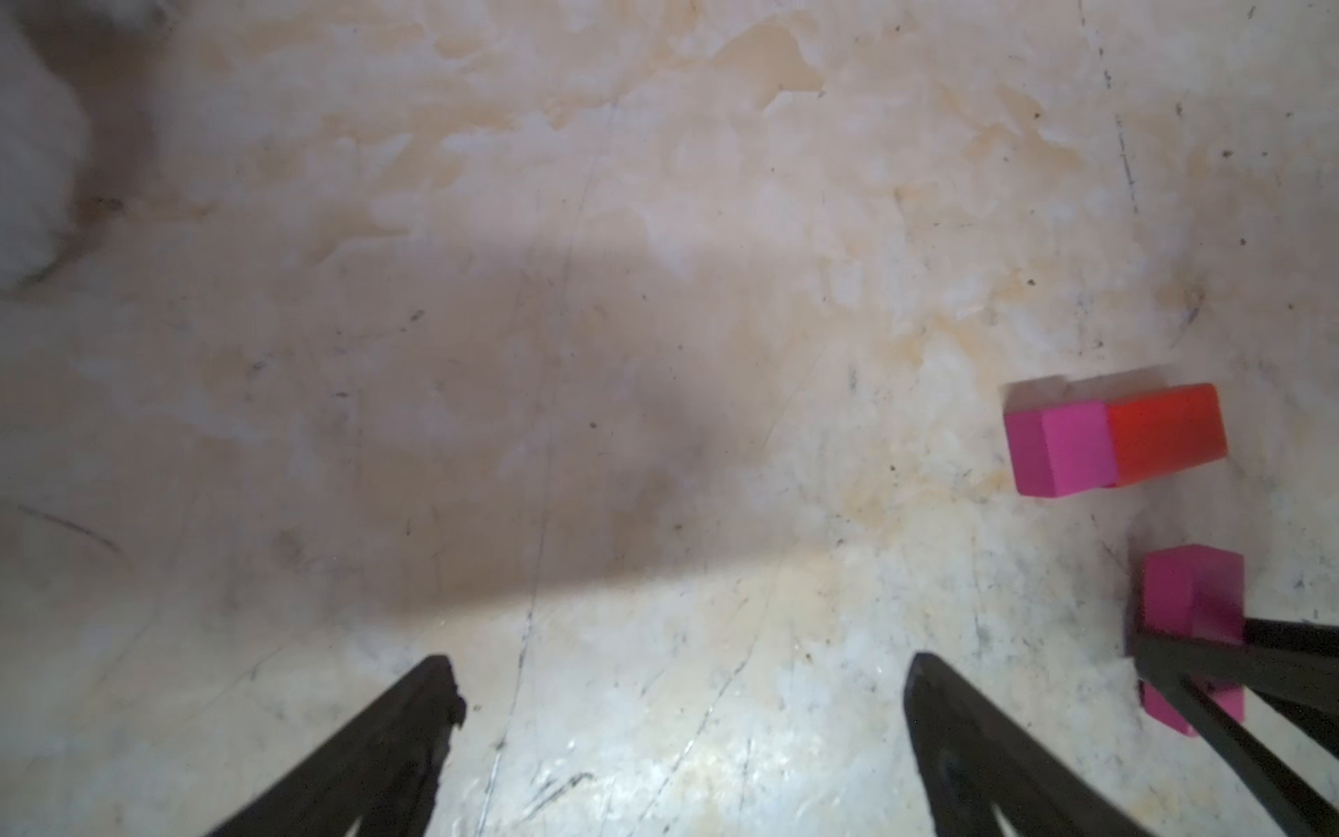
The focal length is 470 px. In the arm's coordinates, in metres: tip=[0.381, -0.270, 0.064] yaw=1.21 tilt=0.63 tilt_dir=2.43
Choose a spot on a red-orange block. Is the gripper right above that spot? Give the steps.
Red-orange block: at (1169, 434)
Spot straight below the gripper: (635, 610)
Gap right in the image ≈ 0.203 m
Gap up in the image ≈ 0.051 m
Image right, in the arm's axes = (cos(yaw), sin(yaw)) = (cos(1.21), sin(1.21)) = (0.353, 0.936)
Image up, in the arm's axes = (-sin(yaw), cos(yaw)) = (-0.936, 0.353)
Move = gap right * image right + gap up * image up = 0.203 * (0.353, 0.936) + 0.051 * (-0.936, 0.353) = (0.024, 0.208) m
Goal = tip + move = (0.381, -0.270) + (0.024, 0.208) = (0.405, -0.062) m
Length of the move = sqrt(0.024^2 + 0.208^2) = 0.209 m
Lined up (within 0.02 m)? 0.209 >= 0.02, so no
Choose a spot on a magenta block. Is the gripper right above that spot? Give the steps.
Magenta block: at (1062, 451)
Spot straight below the gripper: (635, 610)
Gap right in the image ≈ 0.150 m
Gap up in the image ≈ 0.045 m
Image right, in the arm's axes = (cos(yaw), sin(yaw)) = (cos(1.21), sin(1.21)) = (0.353, 0.936)
Image up, in the arm's axes = (-sin(yaw), cos(yaw)) = (-0.936, 0.353)
Move = gap right * image right + gap up * image up = 0.150 * (0.353, 0.936) + 0.045 * (-0.936, 0.353) = (0.011, 0.156) m
Goal = tip + move = (0.381, -0.270) + (0.011, 0.156) = (0.392, -0.114) m
Length of the move = sqrt(0.011^2 + 0.156^2) = 0.156 m
Lined up (within 0.02 m)? 0.156 >= 0.02, so no
